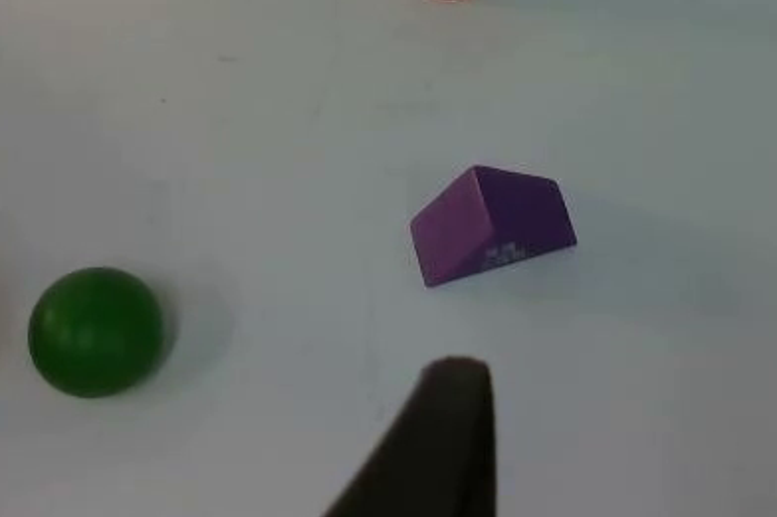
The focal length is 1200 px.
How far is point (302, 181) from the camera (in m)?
0.47
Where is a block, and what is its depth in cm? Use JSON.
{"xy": [492, 220], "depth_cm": 42.1}
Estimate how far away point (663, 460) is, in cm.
40.7
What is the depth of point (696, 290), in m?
0.44
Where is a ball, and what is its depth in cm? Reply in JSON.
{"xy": [96, 329], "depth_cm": 40.6}
